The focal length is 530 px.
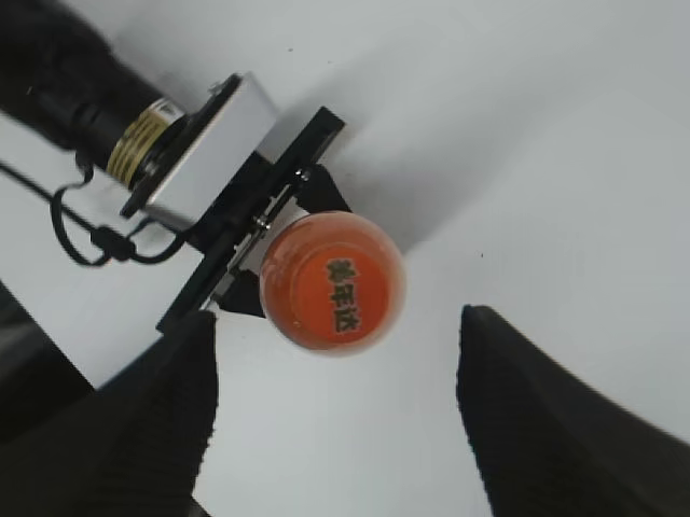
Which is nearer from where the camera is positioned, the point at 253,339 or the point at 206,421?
the point at 206,421

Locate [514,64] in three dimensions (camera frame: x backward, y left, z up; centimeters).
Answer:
(-40.2, -12.6, 13.2)

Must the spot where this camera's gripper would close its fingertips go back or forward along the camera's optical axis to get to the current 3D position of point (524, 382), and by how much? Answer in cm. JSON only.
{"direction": "back", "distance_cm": 3.5}

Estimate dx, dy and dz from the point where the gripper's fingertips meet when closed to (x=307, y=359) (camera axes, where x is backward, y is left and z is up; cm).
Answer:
(-26.8, 2.8, -6.3)

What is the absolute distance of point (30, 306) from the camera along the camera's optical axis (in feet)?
1.242

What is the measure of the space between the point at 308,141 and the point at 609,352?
27.5cm

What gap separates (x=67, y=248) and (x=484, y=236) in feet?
0.939

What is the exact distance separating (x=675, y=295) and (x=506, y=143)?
171mm

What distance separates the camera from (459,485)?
39.1 cm

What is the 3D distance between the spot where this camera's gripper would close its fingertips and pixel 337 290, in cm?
3.1

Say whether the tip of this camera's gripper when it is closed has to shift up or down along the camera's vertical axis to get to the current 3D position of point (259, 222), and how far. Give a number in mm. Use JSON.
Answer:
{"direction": "up", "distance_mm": 34}

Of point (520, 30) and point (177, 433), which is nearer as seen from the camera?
point (177, 433)

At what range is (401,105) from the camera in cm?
39.8

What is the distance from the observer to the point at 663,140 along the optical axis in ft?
1.331

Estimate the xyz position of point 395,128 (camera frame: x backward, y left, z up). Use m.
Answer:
(-0.397, -0.035, 0.083)

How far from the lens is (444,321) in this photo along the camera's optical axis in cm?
39.4

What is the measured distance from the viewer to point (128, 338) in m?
0.381

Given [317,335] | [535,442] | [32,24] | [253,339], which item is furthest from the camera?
[253,339]

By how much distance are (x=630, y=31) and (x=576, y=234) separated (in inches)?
6.34

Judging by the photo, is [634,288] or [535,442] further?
[634,288]

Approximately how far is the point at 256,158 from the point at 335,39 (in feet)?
0.502

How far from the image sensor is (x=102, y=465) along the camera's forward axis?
2.59 inches

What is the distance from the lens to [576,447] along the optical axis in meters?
0.069

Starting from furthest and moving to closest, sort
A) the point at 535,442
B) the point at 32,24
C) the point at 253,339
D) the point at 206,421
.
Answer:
the point at 253,339, the point at 32,24, the point at 206,421, the point at 535,442

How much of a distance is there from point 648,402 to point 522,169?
7.77 inches

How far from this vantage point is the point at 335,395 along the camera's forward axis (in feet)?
1.276

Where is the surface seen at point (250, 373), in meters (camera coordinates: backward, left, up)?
(-0.387, 0.071, -0.098)
